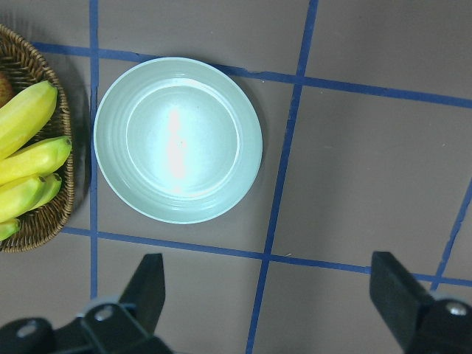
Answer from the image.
How far should the end effector advance along its axis to be level with the pale mint plate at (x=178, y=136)?
[1] 13.4 centimeters [2] 53.1 centimeters [3] 106.0 centimeters [4] 26.7 centimeters
Answer: [4]
Is my end effector aligned on the pale mint plate inside 5 centimeters?
[1] No [2] Yes
Answer: [1]
